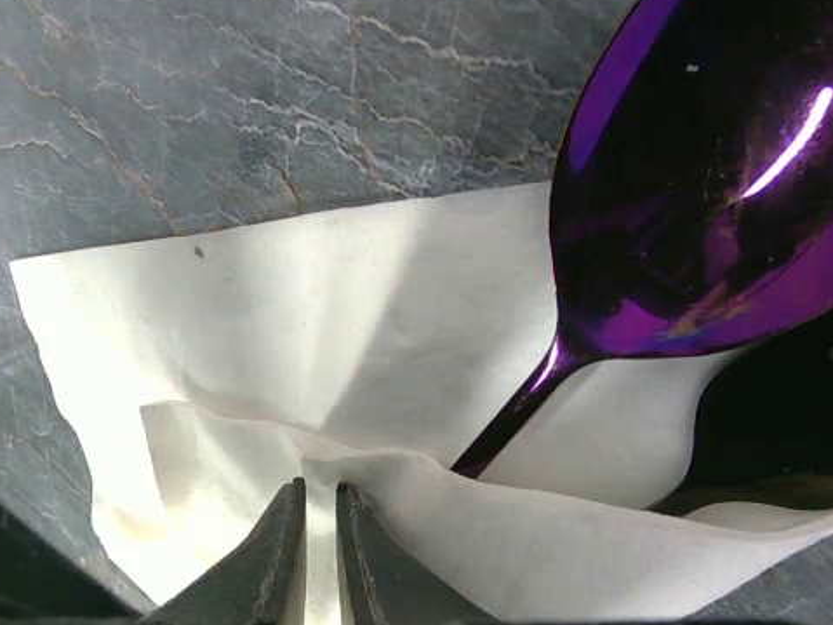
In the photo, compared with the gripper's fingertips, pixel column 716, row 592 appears lower.
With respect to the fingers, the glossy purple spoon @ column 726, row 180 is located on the right.
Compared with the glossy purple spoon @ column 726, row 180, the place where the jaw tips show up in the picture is lower.
